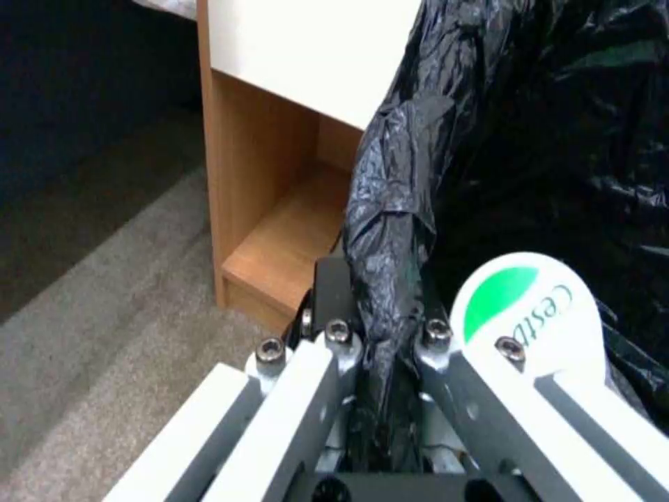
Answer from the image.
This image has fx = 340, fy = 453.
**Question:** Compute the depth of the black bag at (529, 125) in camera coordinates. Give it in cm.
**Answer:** 15.6 centimetres

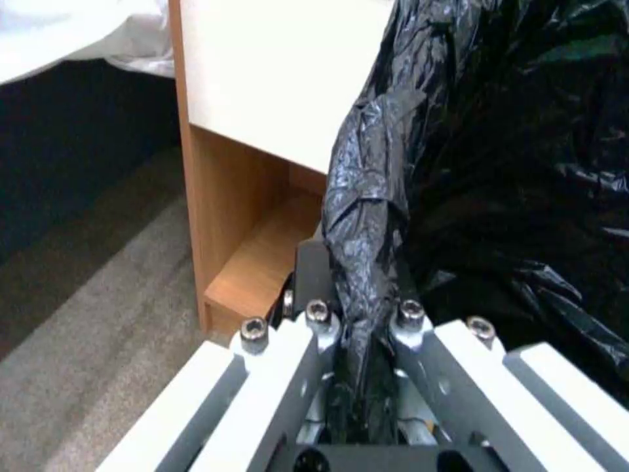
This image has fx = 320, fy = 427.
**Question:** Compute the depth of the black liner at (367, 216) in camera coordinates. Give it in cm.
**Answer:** 9.7 centimetres

